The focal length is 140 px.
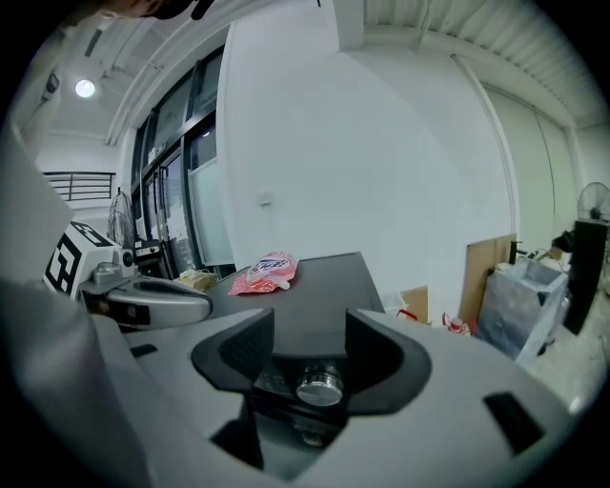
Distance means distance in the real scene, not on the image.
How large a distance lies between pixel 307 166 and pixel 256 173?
365 mm

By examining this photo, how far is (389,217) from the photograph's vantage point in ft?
2.551

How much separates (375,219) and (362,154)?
0.395 metres

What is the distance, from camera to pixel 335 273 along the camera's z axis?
0.429 metres

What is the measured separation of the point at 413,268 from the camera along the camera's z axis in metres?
0.790

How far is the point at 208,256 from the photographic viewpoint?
156.0 centimetres

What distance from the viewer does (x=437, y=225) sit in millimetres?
709

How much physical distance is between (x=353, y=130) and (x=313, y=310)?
97.2 cm

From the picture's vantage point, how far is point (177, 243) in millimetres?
1678

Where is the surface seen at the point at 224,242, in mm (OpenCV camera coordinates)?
(-921, 12, 1437)

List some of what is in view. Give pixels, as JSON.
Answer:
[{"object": "silver dial", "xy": [320, 387]}]

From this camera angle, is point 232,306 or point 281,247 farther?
point 281,247

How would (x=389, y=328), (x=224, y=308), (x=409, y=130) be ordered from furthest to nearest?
(x=409, y=130)
(x=224, y=308)
(x=389, y=328)

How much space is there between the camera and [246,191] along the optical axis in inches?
37.83

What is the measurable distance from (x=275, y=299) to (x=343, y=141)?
908 millimetres

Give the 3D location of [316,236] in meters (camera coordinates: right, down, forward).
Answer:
(0.052, -0.029, 0.904)

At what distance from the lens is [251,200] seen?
37.99 inches

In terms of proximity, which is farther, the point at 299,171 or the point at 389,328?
the point at 299,171
